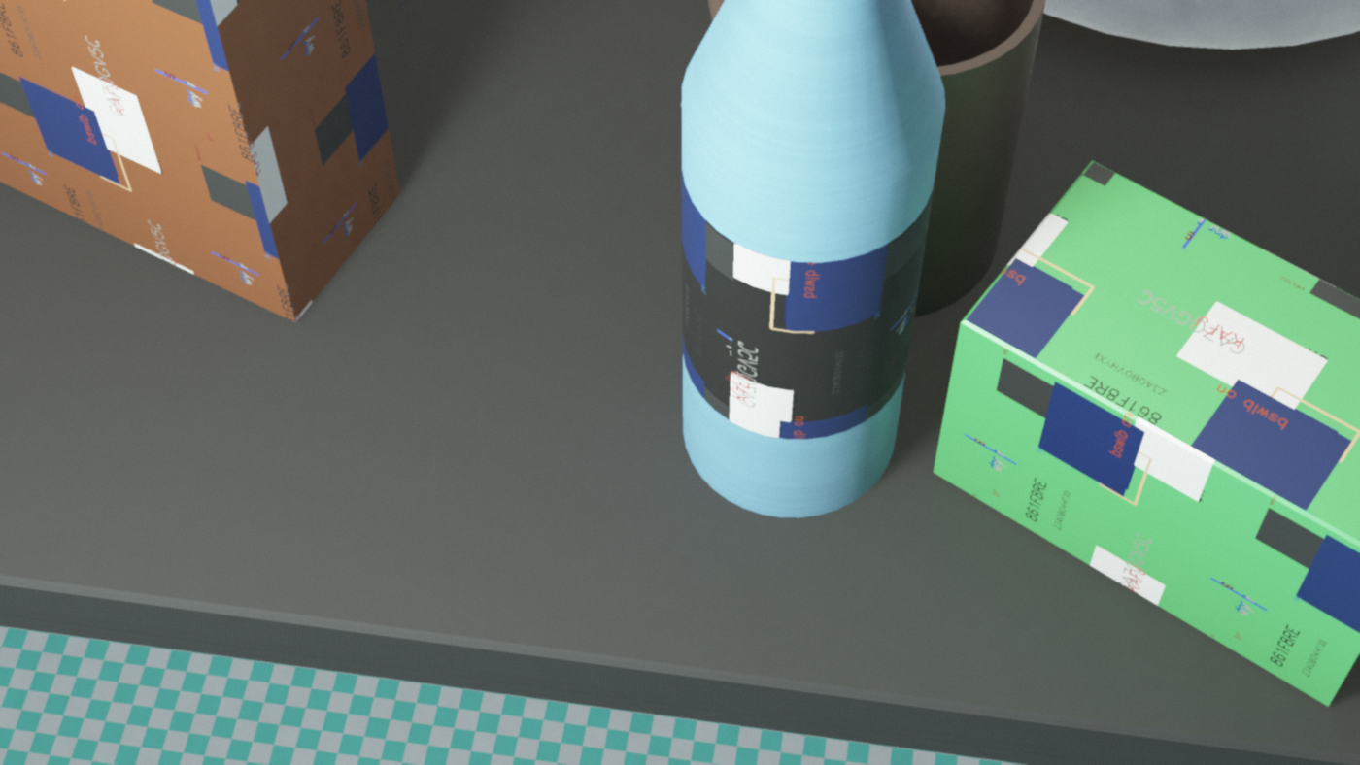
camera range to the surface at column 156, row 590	56.4 centimeters
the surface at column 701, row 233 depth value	49.4 centimeters
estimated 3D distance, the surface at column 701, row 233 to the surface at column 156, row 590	18.5 centimeters
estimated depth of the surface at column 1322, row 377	51.4 centimeters
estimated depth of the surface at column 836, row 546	57.1 centimeters
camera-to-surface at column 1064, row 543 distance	56.7 centimeters
